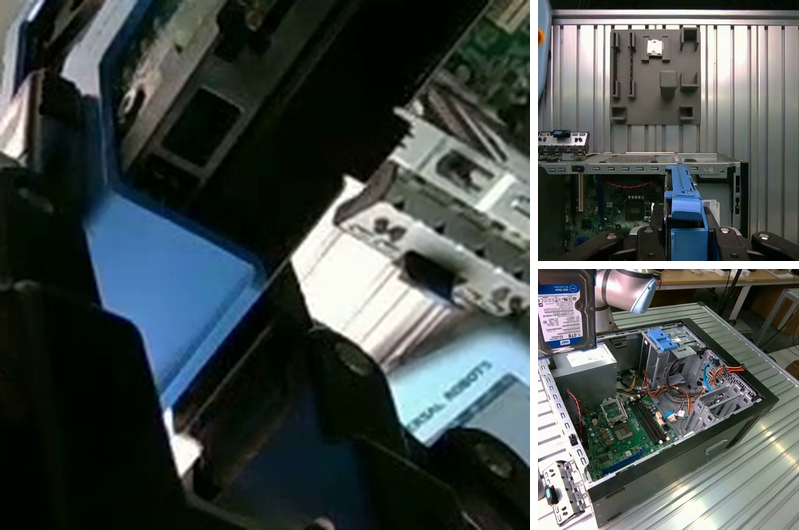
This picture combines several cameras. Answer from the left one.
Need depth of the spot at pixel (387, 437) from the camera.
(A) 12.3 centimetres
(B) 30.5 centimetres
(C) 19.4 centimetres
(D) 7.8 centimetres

A

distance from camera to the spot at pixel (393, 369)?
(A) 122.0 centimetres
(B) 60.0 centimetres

B

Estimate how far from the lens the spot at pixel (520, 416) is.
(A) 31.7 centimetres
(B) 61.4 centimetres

B

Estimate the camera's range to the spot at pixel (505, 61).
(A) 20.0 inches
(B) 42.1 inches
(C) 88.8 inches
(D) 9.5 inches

A

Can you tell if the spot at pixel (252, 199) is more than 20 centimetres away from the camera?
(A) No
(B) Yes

A

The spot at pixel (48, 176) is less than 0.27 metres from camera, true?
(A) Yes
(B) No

A

